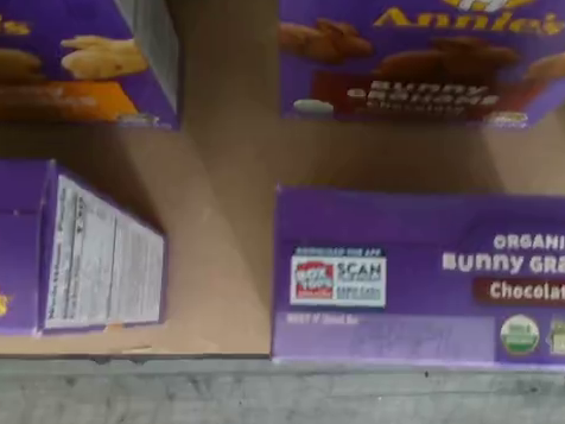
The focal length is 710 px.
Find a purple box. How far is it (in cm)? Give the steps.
Pixel: (13, 250)
Edges: (30, 334), (32, 161)
Size in pixels = √((32 - 30)² + (334 - 161)²) = 173 px
True size ≈ 4.5 cm
Distance = focal length × true size / size in pixels = 710 × 4.5 / 173 = 18.5 cm
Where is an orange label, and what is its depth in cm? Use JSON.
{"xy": [80, 101], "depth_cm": 34.3}
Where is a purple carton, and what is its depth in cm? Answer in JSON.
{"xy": [451, 12], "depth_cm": 25.2}
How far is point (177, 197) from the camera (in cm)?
39.2
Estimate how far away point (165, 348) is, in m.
0.38
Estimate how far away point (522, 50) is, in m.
0.28
